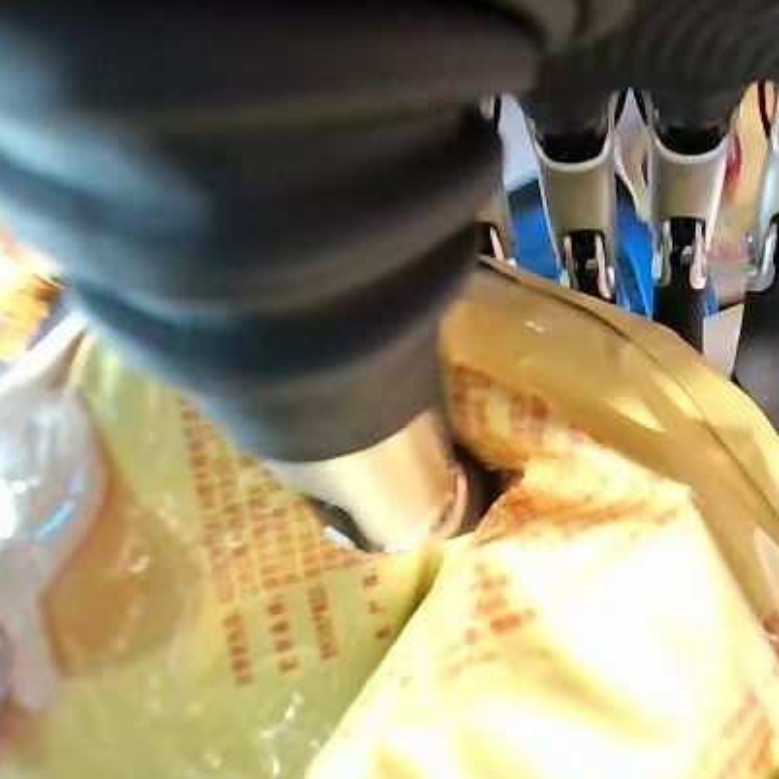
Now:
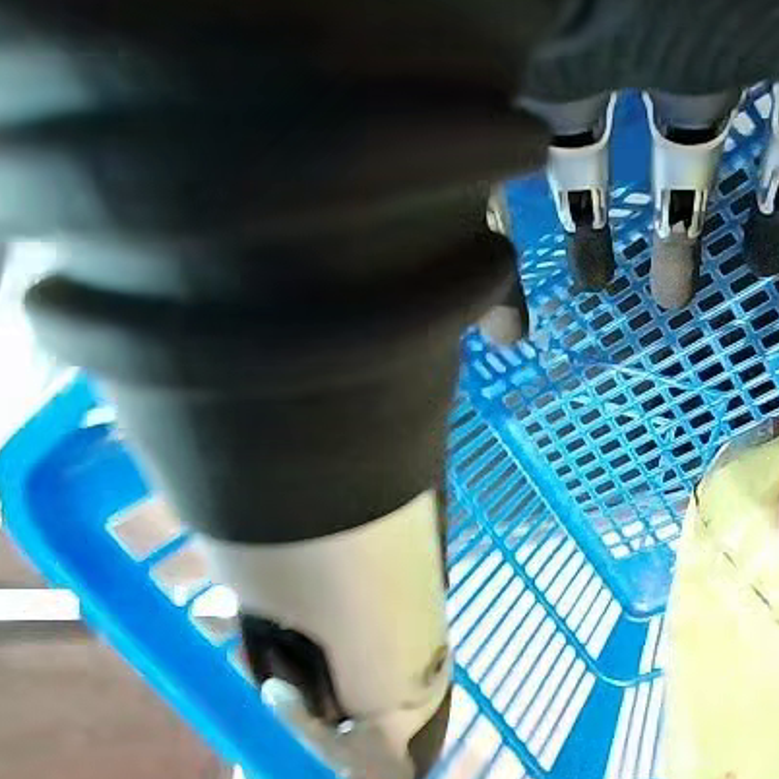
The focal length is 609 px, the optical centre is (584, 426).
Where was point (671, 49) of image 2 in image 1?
on the gripper
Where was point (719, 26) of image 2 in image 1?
on the gripper
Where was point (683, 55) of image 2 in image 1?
on the gripper
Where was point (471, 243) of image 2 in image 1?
on the gripper
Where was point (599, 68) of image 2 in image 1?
on the gripper
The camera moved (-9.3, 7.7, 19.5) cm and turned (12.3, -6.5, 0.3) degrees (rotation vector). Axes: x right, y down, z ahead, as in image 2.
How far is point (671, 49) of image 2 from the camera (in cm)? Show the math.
Same point in image 1: it moves with the camera, so can't triangulate
Depth ≈ 7.0 cm
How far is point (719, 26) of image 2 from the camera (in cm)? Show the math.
Same point in image 1: it moves with the camera, so can't triangulate
Depth ≈ 6.7 cm
